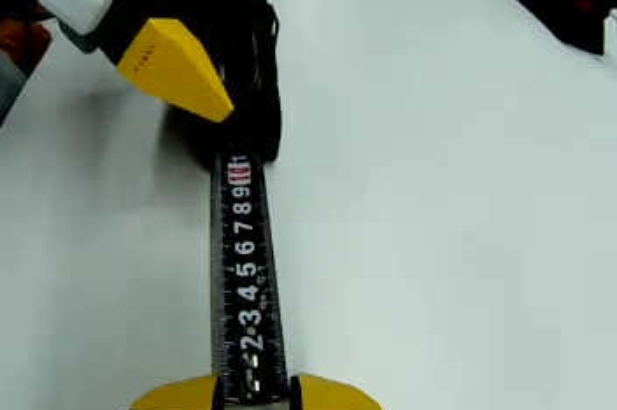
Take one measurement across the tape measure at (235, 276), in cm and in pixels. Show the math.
Real span ≈ 2.3 cm
Edge pixels: (212, 279), (273, 273)
Span in pixels = √((273 − 212)² + (279 − 273)²) = 61 px
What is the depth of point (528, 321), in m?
0.130
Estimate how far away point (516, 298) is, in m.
0.137
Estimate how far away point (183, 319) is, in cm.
14.7
